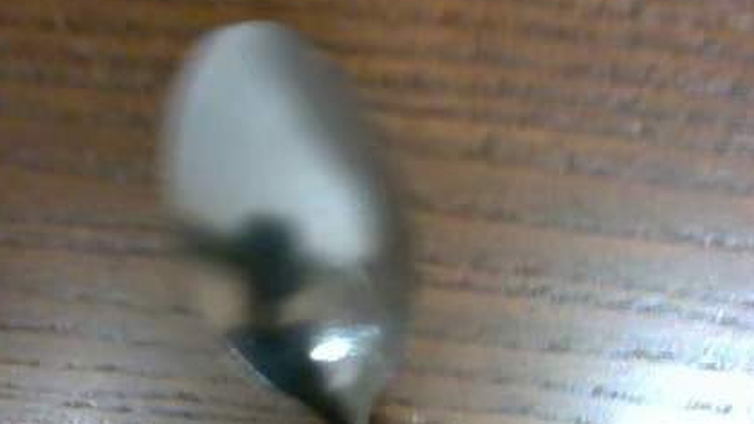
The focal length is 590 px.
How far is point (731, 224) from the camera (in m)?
0.07
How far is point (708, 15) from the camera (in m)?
0.06
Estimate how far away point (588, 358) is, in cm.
8.4
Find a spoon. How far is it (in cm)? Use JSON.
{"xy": [275, 172], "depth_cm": 7.2}
